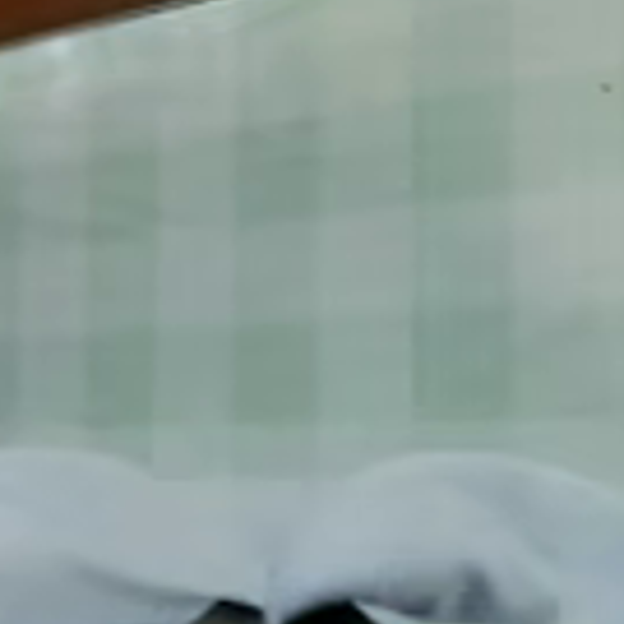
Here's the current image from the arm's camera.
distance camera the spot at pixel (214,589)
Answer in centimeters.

Its depth is about 41.3 cm.

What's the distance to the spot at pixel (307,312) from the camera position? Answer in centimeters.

Somewhere near 41.9 cm.

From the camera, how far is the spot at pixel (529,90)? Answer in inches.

The depth is 15.3 in.

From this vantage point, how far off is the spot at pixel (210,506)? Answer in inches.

Roughly 16.7 in from the viewpoint.

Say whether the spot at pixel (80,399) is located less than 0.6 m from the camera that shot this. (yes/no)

Yes.

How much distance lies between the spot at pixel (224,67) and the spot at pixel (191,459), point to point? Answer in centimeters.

About 16.7 cm, straight-line.

